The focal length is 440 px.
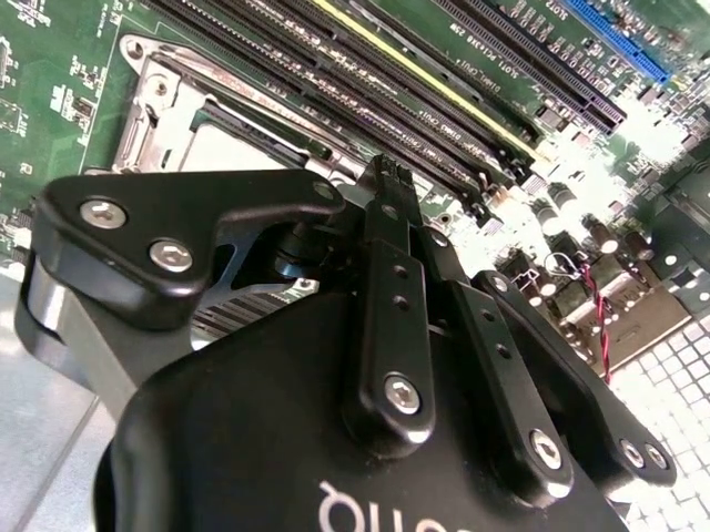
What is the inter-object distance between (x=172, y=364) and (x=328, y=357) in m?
0.026

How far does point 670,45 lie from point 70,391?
23.2 cm

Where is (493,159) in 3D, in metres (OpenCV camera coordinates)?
(0.051, -0.038, 0.159)

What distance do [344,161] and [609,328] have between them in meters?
0.134

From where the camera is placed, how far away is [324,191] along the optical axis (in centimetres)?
12.0

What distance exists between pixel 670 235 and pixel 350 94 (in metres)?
0.135

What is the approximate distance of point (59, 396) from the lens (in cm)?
17.5

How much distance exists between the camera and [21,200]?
18.3 cm

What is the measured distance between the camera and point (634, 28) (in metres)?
0.114

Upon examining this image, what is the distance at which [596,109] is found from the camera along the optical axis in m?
0.143

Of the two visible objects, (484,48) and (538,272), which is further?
(538,272)

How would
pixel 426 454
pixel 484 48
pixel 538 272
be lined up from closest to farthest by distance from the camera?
1. pixel 426 454
2. pixel 484 48
3. pixel 538 272

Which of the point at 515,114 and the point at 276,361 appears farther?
the point at 515,114

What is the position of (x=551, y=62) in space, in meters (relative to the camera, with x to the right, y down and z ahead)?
(0.062, -0.063, 0.136)

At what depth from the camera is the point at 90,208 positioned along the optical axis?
74 millimetres

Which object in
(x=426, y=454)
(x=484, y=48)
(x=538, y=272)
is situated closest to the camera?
(x=426, y=454)

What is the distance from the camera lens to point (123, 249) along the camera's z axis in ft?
0.233

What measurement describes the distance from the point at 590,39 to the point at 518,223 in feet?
0.229

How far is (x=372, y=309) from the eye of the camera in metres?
0.084

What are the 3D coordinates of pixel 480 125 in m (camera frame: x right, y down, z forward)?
(0.045, -0.049, 0.154)

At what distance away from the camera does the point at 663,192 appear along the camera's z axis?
0.560 ft

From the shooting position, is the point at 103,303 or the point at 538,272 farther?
the point at 538,272

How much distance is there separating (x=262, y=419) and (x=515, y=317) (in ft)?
0.255
